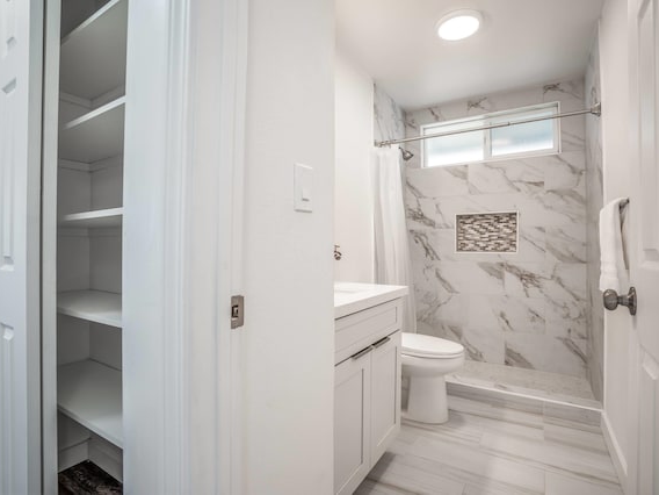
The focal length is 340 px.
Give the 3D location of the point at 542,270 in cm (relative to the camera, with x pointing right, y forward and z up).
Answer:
(180, 297, -19)

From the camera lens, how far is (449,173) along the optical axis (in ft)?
10.8

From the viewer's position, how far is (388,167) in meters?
2.83

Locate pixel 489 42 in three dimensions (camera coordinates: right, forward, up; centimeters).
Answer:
(108, 236, 139)

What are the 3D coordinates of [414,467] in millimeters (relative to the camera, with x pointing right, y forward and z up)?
(435, 1775, -1124)

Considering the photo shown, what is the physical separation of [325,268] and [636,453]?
969 mm

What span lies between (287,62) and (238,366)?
0.76 meters

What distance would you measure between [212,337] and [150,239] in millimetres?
226

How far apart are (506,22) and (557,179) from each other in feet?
4.48

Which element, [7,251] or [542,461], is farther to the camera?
[542,461]

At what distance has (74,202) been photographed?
1.44 meters

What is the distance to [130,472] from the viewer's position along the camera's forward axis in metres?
0.72

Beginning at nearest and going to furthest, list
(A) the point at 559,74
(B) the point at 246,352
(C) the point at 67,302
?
(B) the point at 246,352 → (C) the point at 67,302 → (A) the point at 559,74

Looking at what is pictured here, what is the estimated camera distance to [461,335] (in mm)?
3270

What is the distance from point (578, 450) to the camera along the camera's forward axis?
1939 millimetres

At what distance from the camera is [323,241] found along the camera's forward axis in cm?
105

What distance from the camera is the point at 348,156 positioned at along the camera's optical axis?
2496 millimetres

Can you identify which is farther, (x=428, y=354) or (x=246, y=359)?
(x=428, y=354)

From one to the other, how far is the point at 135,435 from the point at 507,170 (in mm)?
3260

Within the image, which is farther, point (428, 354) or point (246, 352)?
point (428, 354)

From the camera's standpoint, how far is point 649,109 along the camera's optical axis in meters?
0.80

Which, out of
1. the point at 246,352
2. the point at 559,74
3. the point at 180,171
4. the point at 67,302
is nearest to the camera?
the point at 180,171

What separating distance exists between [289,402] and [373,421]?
2.55ft
